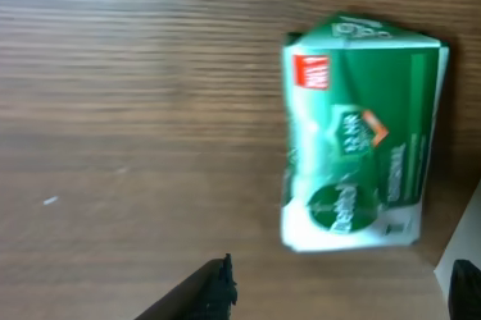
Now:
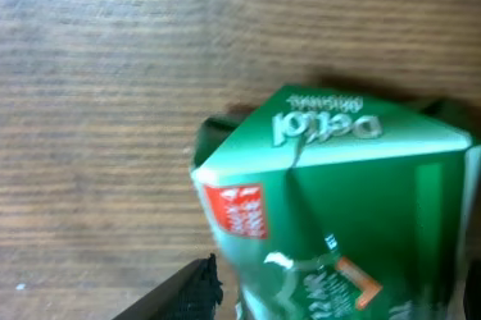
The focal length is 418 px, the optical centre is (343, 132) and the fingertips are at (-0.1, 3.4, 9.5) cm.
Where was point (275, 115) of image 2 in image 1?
[332, 23]
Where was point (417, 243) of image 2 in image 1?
[410, 105]
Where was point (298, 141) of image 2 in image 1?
[346, 36]
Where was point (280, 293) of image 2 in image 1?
[328, 130]
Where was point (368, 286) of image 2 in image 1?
[380, 130]
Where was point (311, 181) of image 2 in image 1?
[353, 58]
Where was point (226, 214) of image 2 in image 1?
[305, 73]
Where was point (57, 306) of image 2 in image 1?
[147, 187]
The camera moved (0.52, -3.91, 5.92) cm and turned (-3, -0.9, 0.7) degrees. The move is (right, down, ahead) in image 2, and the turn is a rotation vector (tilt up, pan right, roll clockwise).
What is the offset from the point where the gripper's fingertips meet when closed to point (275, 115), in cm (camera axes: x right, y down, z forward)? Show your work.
Same point in image 1: (332, 23)
Lens distortion: small
With the camera's turn undone = (332, 23) rotated by (3, 0.9, -0.7) degrees = (337, -1)
Disparity in y = -1 − 115 = -116 px
Pixels from centre = -1 − 132 = -133 px
Depth = (focal length × move down − pixels from centre × move ahead) / disparity = (418 × (-3.91) − (-133) × 5.92) / (-116) = (-1634.38 − (-787.36)) / (-116) = -847.02 / (-116) = 7.3 cm
Right of the camera = (x − centre x) × depth / focal length = (275 − 343) × 7.3 / 418 = -1.2 cm
Down from the camera = (y − centre y) × depth / focal length = (115 − 132) × 7.3 / 418 = -0.3 cm
Offset = (right, down, depth) − fingertips = (-1.2, -0.3, 7.3) − (-0.1, 3.4, 9.5) = (-1.1, -3.7, -2.2) cm
Between the fingers? no
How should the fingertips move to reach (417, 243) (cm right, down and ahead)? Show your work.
Same point in image 1: (410, 105)
Lens distortion: small
With the camera's turn undone = (410, 105) rotated by (3, 0.9, -0.7) degrees = (417, 82)
Disparity in y = 82 − 243 = -161 px
Pixels from centre = 82 − 132 = -50 px
Depth = (focal length × move down − pixels from centre × move ahead) / disparity = (418 × (-3.91) − (-50) × 5.92) / (-161) = (-1634.38 − (-296)) / (-161) = -1338.38 / (-161) = 8.3 cm
Right of the camera = (x − centre x) × depth / focal length = (417 − 343) × 8.3 / 418 = 1.5 cm
Down from the camera = (y − centre y) × depth / focal length = (243 − 132) × 8.3 / 418 = 2.2 cm
Offset = (right, down, depth) − fingertips = (1.5, 2.2, 8.3) − (-0.1, 3.4, 9.5) = (1.6, -1.2, -1.2) cm
Between the fingers? maybe
